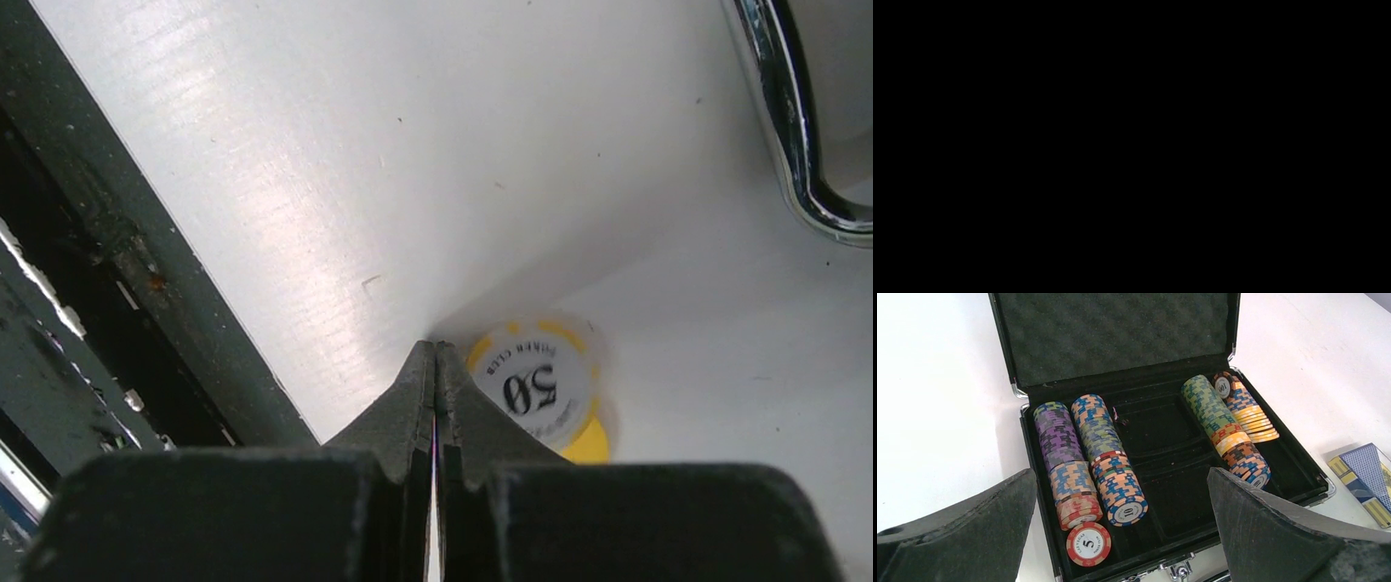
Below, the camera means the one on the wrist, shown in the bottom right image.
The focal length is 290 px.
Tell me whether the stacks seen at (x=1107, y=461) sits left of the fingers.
Yes

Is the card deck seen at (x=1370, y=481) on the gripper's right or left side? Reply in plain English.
My answer: right.

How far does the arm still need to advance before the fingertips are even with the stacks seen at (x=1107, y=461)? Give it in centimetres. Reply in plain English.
Something like 8.7 cm.

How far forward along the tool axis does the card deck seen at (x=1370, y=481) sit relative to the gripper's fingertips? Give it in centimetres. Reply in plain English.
Something like 9.9 cm.

